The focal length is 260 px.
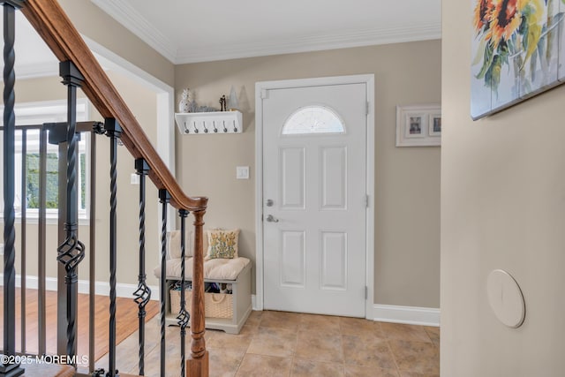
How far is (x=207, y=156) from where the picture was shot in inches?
103

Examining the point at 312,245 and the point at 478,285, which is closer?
the point at 478,285

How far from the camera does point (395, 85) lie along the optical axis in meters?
2.28

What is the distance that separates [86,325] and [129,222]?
97 cm

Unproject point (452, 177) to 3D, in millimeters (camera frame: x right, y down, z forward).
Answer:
(656, -44, 1007)

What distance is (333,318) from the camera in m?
2.33

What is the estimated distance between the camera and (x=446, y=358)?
1060mm

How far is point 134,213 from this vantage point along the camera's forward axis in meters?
2.73

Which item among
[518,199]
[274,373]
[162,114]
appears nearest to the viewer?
[518,199]

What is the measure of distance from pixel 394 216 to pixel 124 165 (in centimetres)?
270

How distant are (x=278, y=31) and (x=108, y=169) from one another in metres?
2.24

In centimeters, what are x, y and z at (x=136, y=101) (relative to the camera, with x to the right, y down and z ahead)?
(-152, -90, 272)

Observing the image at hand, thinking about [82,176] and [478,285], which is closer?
[478,285]

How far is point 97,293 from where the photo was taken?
9.14ft

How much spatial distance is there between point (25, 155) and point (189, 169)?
1.34 meters

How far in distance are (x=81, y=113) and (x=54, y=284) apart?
1942 mm

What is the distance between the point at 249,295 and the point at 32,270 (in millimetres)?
2499

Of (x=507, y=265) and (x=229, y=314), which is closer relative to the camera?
(x=507, y=265)

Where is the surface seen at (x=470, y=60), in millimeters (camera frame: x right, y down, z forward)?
(635, -431, 878)

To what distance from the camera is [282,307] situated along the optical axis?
8.08 feet

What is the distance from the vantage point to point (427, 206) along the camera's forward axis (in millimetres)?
2262

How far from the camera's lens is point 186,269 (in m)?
2.17

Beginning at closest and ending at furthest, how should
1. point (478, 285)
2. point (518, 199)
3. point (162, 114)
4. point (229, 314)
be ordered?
point (518, 199)
point (478, 285)
point (229, 314)
point (162, 114)
